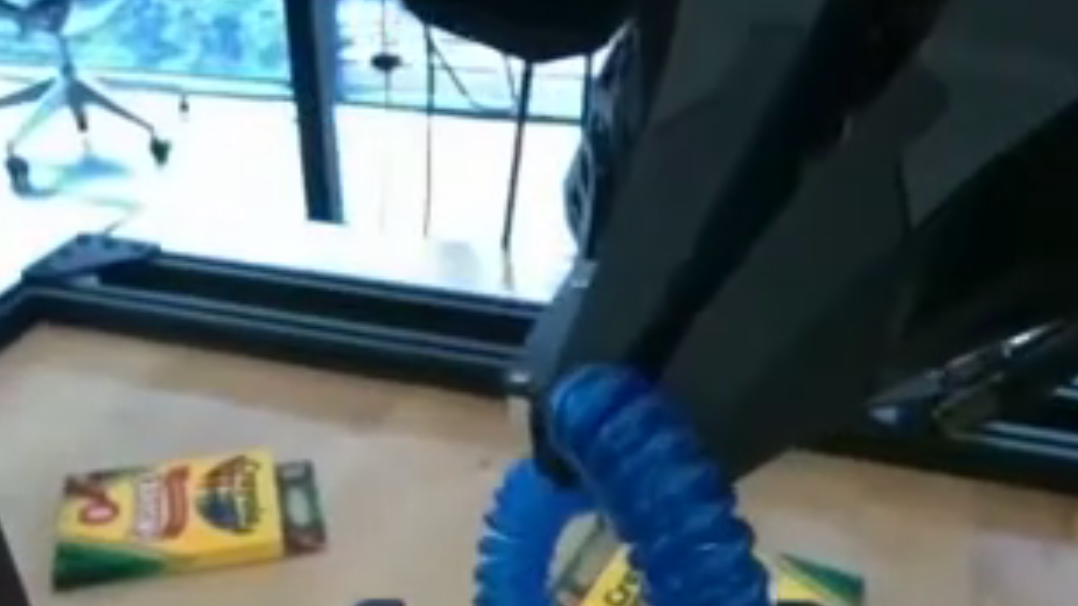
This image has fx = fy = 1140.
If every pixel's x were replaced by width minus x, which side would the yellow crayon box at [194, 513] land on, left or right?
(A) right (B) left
A
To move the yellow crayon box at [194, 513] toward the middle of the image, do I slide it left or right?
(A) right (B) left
A
